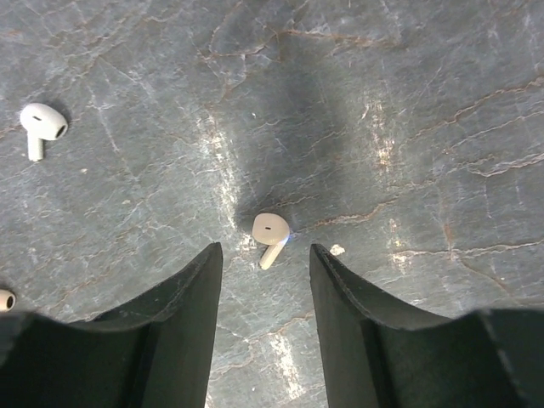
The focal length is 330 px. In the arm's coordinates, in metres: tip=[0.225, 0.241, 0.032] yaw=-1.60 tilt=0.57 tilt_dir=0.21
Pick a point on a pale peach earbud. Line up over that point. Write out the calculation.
Pale peach earbud: at (270, 232)
Going straight down, the gripper lands at: (271, 236)
Gap right in the image ≈ 0.000 m
Gap up in the image ≈ 0.002 m
Image right, in the arm's axes = (cos(yaw), sin(yaw)) = (cos(-1.60), sin(-1.60)) = (-0.029, -1.000)
Image up, in the arm's axes = (-sin(yaw), cos(yaw)) = (1.000, -0.029)
Move = gap right × image right + gap up × image up = 0.000 × (-0.029, -1.000) + 0.002 × (1.000, -0.029) = (0.002, 0.000) m
New position = tip + move = (0.225, 0.241) + (0.002, 0.000) = (0.227, 0.241) m
Length of the move = √(0.002² + 0.000²) = 0.002 m
Lined up to begin with (within 0.02 m)? 0.002 < 0.02, so yes
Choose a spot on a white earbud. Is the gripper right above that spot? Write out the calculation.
White earbud: at (42, 123)
Going straight down, the gripper lands at: (271, 236)
Gap right in the image ≈ -0.106 m
Gap up in the image ≈ 0.055 m
Image right, in the arm's axes = (cos(yaw), sin(yaw)) = (cos(-1.60), sin(-1.60)) = (-0.029, -1.000)
Image up, in the arm's axes = (-sin(yaw), cos(yaw)) = (1.000, -0.029)
Move = gap right × image right + gap up × image up = -0.106 × (-0.029, -1.000) + 0.055 × (1.000, -0.029) = (0.058, 0.104) m
New position = tip + move = (0.225, 0.241) + (0.058, 0.104) = (0.283, 0.345) m
Length of the move = √(0.058² + 0.104²) = 0.119 m
Lined up (within 0.02 m)? 0.119 ≥ 0.02, so no
